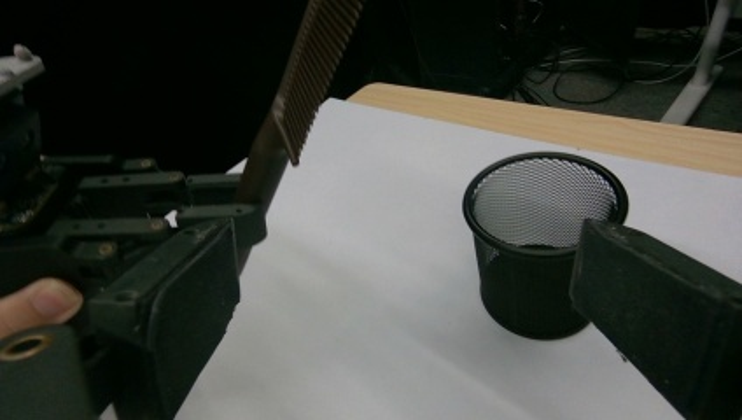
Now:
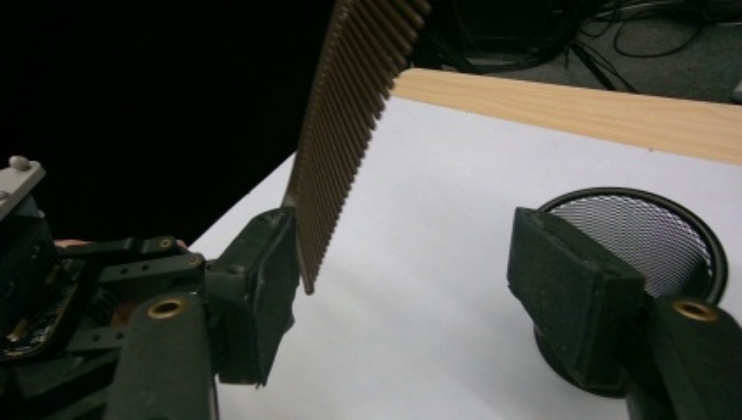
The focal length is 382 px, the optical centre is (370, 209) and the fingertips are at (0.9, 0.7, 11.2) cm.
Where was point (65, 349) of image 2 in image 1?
[46, 232]
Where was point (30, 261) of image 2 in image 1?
[21, 146]
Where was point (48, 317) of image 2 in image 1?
[28, 204]
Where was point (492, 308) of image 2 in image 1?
[444, 275]
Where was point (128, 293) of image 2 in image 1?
[104, 205]
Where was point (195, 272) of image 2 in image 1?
[174, 187]
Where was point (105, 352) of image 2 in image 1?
[85, 239]
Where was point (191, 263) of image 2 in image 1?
[172, 178]
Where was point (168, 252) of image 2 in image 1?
[149, 170]
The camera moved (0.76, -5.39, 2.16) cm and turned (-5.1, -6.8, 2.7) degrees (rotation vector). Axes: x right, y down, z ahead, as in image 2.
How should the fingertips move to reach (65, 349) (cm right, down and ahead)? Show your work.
In image 1: (46, 232)
Lens distortion: small
Without the rotation = (46, 232) rotated by (5.1, 6.8, -2.7) degrees = (118, 210)
Parallax in y = 210 − 349 = -139 px
Pixels from centre = 210 − 209 = 1 px
Depth = (focal length × move down − pixels from centre × move ahead) / parallax = (382 × (-5.39) − 1 × 2.16) / (-139) = (-2058.98 − 2.16) / (-139) = -2061.14 / (-139) = 14.8 cm
Right of the camera = (x − centre x) × depth / focal length = (65 − 370) × 14.8 / 382 = -11.8 cm
Down from the camera = (y − centre y) × depth / focal length = (349 − 209) × 14.8 / 382 = 5.4 cm
Offset = (right, down, depth) − fingertips = (-11.8, 5.4, 14.8) − (0.9, 0.7, 11.2) = (-12.7, 4.7, 3.6) cm
Between the fingers? no
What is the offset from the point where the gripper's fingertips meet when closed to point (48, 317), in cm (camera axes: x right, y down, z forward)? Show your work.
In image 1: (28, 204)
Lens distortion: small
Without the rotation = (28, 204) rotated by (5.1, 6.8, -2.7) degrees = (101, 186)
Parallax in y = 186 − 317 = -131 px
Pixels from centre = 186 − 209 = -23 px
Depth = (focal length × move down − pixels from centre × move ahead) / parallax = (382 × (-5.39) − (-23) × 2.16) / (-131) = (-2058.98 − (-49.68)) / (-131) = -2009.3 / (-131) = 15.3 cm
Right of the camera = (x − centre x) × depth / focal length = (48 − 370) × 15.3 / 382 = -12.9 cm
Down from the camera = (y − centre y) × depth / focal length = (317 − 209) × 15.3 / 382 = 4.3 cm
Offset = (right, down, depth) − fingertips = (-12.9, 4.3, 15.3) − (0.9, 0.7, 11.2) = (-13.8, 3.6, 4.1) cm
Between the fingers? no
